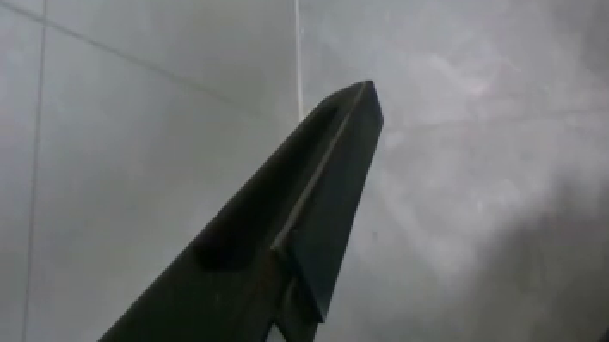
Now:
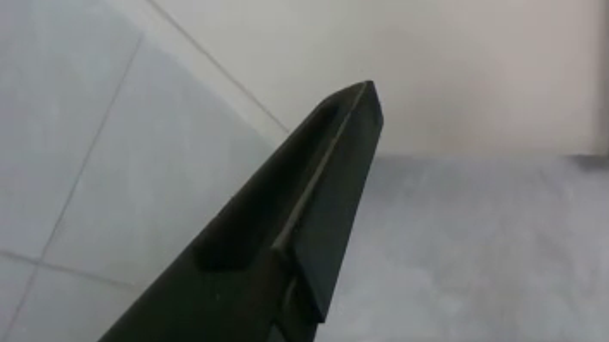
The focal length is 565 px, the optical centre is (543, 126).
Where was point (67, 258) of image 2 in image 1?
[74, 22]
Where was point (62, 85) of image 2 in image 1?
out of view
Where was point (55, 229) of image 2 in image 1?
out of view
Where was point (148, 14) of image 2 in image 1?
out of view
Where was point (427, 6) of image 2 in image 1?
out of view
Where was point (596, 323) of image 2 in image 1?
out of view
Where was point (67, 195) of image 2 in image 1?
out of view
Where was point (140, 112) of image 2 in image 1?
out of view
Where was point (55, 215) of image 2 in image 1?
out of view
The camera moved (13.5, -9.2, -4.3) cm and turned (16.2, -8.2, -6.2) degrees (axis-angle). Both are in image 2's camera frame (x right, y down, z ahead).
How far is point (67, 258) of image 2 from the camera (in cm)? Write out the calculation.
Match in image 1: (74, 22)
Lens distortion: small
Without the rotation = (74, 22) rotated by (-16.2, 8.2, 6.2) degrees = (209, 145)
Parallax in x = 209 − 67 = 142 px
Pixels from centre = 209 − 543 = -334 px
Depth = (focal length × move right − pixels from centre × move ahead) ÷ parallax = (565 × 13.5 − (-334) × (-4.3)) ÷ 142 = (7627.5 − 1436.2) ÷ 142 = 6191.3 ÷ 142 = 43.6 cm
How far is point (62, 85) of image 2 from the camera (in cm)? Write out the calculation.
Match in image 1: out of view, so can't triangulate
Depth ≈ 43.1 cm
